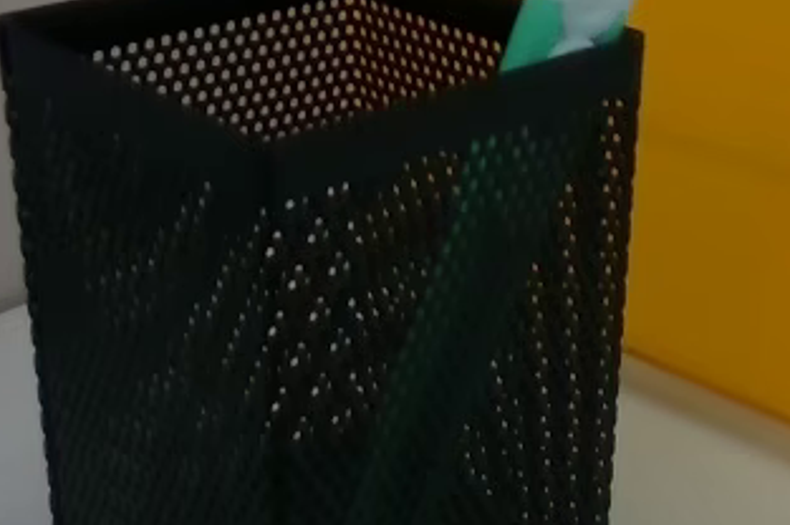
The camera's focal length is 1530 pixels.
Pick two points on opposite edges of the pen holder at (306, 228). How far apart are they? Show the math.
Actual size ~ 9.6 cm
Edge pixels: (42, 407), (619, 341)
Size in the image = sqrt((619 - 42)**2 + (407 - 341)**2) = 581 px
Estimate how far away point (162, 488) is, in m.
0.236
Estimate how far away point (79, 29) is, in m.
0.243
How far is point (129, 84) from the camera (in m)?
0.208
